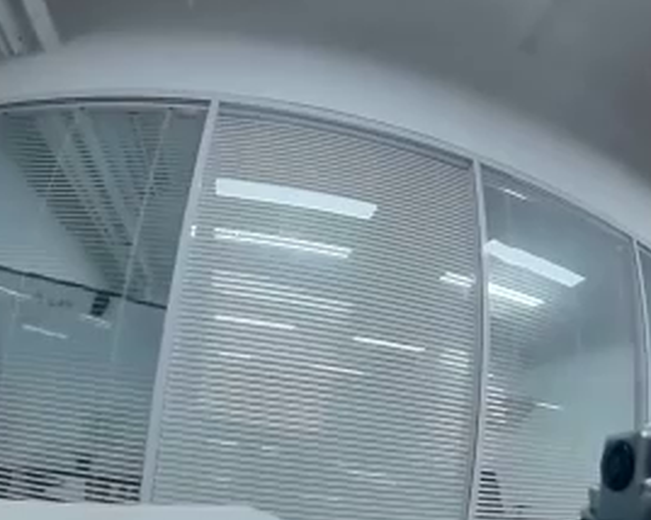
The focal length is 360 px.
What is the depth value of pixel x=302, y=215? It's 1.35 m away.
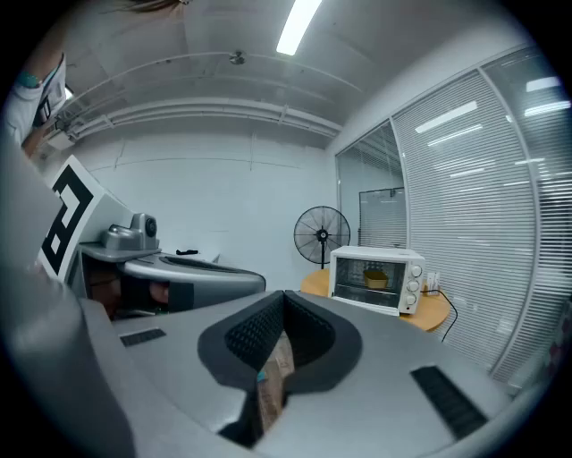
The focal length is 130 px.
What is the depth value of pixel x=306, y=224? It's 1.83 m away.
